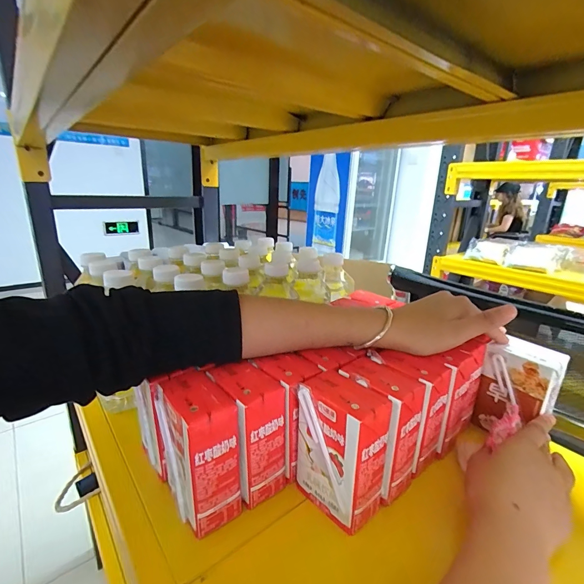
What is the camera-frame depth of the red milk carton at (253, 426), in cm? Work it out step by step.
Edges: (240, 362), (277, 493)
Real size across the view ≈ 12.0 cm
Size in pixels = √((277 - 240)² + (493 - 362)²) = 136 px
Focal length ≈ 330 px
Distance from the camera = focal length · real size / size in pixels = 330 · 12.0 / 136 = 29.1 cm
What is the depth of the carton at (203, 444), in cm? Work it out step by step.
Edges: (189, 370), (216, 529)
Real size across the view ≈ 13.2 cm
Size in pixels = √((216 - 189)² + (529 - 370)²) = 161 px
Distance from the camera = focal length · real size / size in pixels = 330 · 13.2 / 161 = 27.1 cm
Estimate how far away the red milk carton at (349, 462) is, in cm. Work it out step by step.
Edges: (344, 376), (342, 529)
Real size across the view ≈ 12.7 cm
Size in pixels = √((344 - 342)² + (529 - 376)²) = 153 px
Distance from the camera = focal length · real size / size in pixels = 330 · 12.7 / 153 = 27.4 cm
